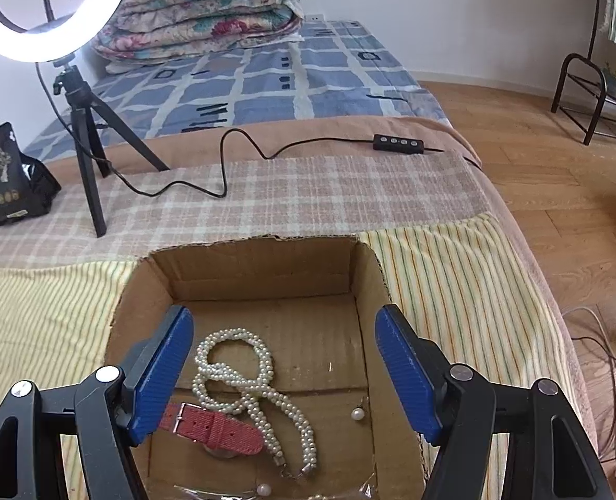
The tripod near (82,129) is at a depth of 278 mm.
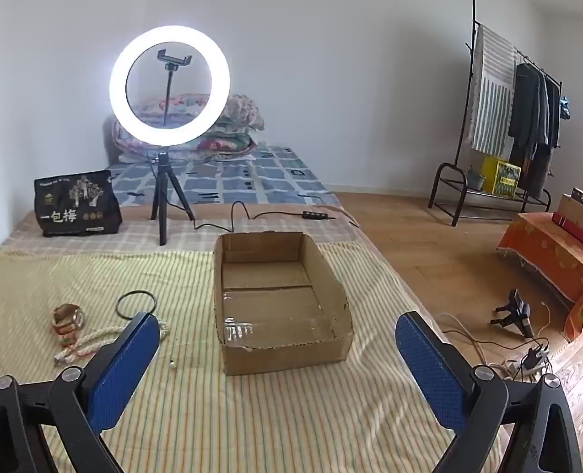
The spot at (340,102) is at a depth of 1712 mm.
